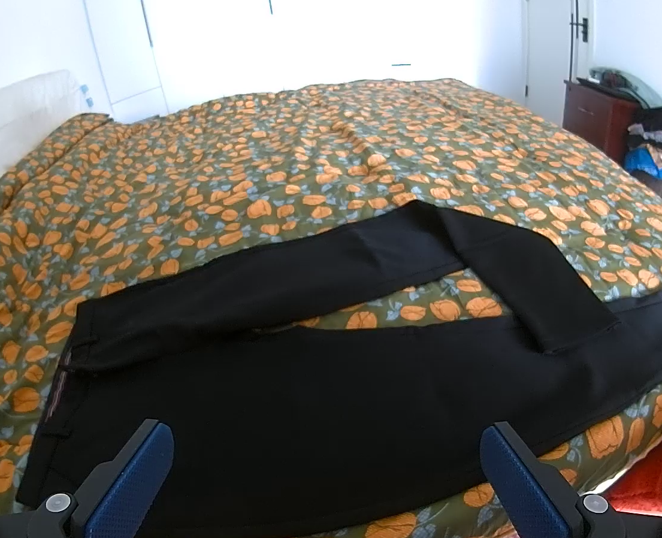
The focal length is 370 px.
The green quilt located at (x=269, y=174) or pixel (x=517, y=519): which one is farther away from the camera?
The green quilt located at (x=269, y=174)

Pixel (x=390, y=208) or pixel (x=303, y=480): which one is farther away from the camera?
Pixel (x=390, y=208)

Pixel (x=484, y=148) or pixel (x=236, y=342): which one is farther away from the camera?
Pixel (x=484, y=148)

Pixel (x=338, y=101) or pixel (x=189, y=310): which one is farther away from the camera?
Pixel (x=338, y=101)

What's the as-the-crow-flies distance from pixel (x=189, y=310) to the green quilt located at (x=269, y=174)? (in centimetres)
40.6 cm

Measure the straight-line distance from pixel (x=236, y=342) to pixel (x=517, y=519). (in centimetres)
34.8 cm

